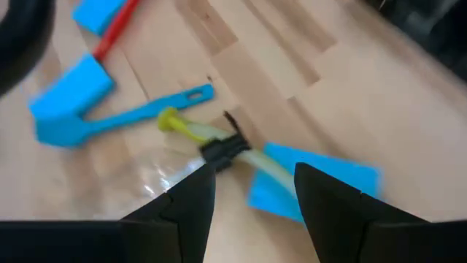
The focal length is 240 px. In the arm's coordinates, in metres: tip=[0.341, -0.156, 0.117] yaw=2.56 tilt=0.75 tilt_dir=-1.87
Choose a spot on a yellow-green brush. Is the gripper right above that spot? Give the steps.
Yellow-green brush: pixel (197, 133)
Going straight down, the gripper lands at: (278, 198)
Error right in the image: about -0.080 m
Error up in the image: about 0.069 m
Image right, in the arm's axes = (cos(yaw), sin(yaw)) = (cos(2.56), sin(2.56)) = (-0.836, 0.549)
Image up, in the arm's axes = (-sin(yaw), cos(yaw)) = (-0.549, -0.836)
Move = error right * image right + error up * image up = -0.080 * (-0.836, 0.549) + 0.069 * (-0.549, -0.836) = (0.029, -0.102) m
Goal = tip + move = (0.341, -0.156) + (0.029, -0.102) = (0.370, -0.258) m
Distance to move = sqrt(0.029^2 + (-0.102)^2) = 0.106 m
Lined up (within 0.02 m)? 0.106 >= 0.02, so no
